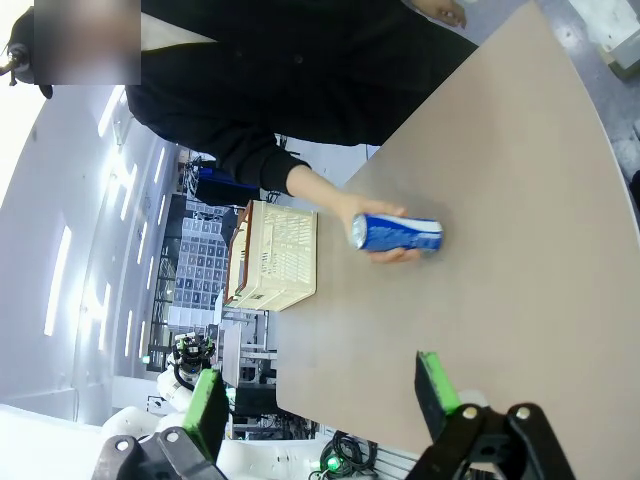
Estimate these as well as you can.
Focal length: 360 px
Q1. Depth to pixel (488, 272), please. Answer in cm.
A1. Around 45.1 centimetres

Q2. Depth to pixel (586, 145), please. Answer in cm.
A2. Around 31.3 centimetres

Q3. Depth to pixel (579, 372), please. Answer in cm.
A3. Around 29.8 centimetres

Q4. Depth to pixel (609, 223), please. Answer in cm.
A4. Around 28.7 centimetres

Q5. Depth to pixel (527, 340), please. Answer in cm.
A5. Around 37.2 centimetres

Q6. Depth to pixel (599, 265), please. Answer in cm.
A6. Around 29.5 centimetres

